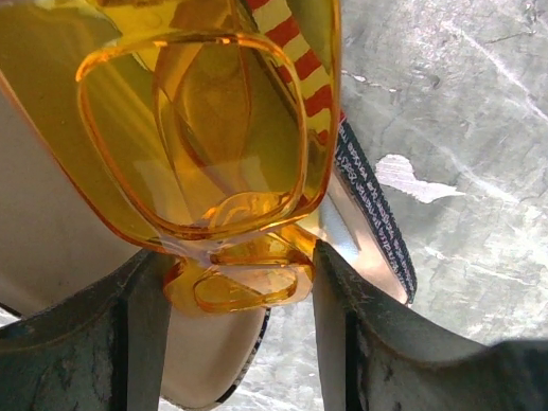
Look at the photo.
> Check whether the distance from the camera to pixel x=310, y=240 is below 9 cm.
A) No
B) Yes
A) No
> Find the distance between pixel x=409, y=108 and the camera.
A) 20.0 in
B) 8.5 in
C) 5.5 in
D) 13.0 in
C) 5.5 in
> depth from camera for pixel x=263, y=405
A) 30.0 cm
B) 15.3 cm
A) 30.0 cm
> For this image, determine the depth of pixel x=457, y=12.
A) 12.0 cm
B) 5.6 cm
A) 12.0 cm
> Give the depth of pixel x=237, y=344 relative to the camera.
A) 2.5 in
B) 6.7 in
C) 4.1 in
B) 6.7 in
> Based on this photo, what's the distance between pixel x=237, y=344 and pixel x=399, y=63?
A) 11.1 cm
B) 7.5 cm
A) 11.1 cm
